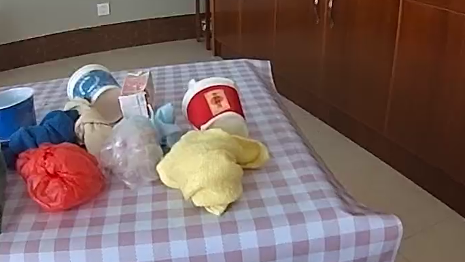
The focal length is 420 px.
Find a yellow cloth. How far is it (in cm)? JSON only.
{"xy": [204, 165], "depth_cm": 35.3}
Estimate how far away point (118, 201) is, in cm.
38.1
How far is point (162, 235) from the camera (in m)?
0.34
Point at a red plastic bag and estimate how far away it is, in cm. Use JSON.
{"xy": [64, 177], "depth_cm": 35.0}
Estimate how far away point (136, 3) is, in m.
2.66
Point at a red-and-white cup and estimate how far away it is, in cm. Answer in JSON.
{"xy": [212, 100], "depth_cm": 45.5}
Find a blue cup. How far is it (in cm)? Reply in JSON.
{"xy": [8, 109], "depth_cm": 48.2}
